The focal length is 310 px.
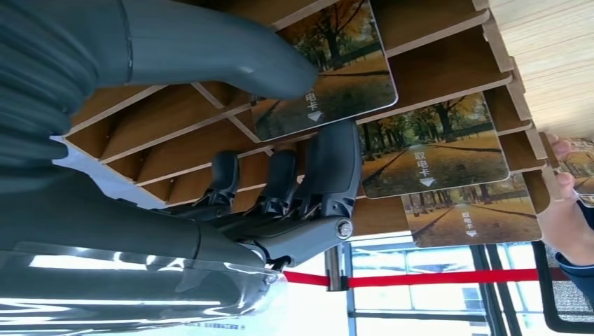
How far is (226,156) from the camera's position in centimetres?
16.2
